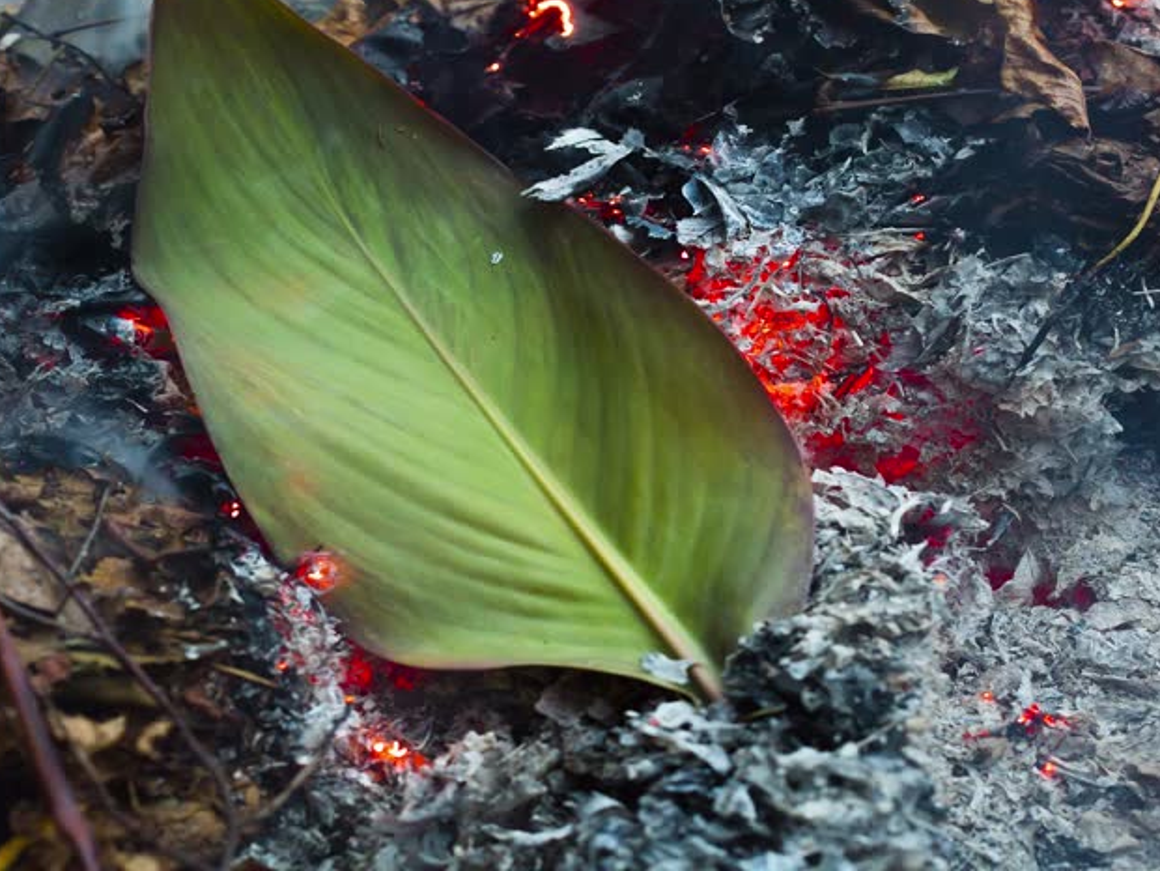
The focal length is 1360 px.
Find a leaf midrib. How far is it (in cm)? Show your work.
Pixel: (551, 483)
Edge pixels: (324, 180), (720, 696)
Size in pixels = √((720 − 324)² + (696 − 180)²) = 650 px
Actual size ≈ 22.5 cm
Depth = focal length × actual size ÷ size in pixels = 1360 × 22.5 ÷ 650 = 47.1 cm
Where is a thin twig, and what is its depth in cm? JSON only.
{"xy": [1119, 245], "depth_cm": 55.5}
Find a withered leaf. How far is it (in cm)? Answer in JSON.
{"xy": [1037, 62], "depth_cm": 56.8}
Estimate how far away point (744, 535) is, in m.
0.474
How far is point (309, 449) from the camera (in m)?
0.477
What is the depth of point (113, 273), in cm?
55.1
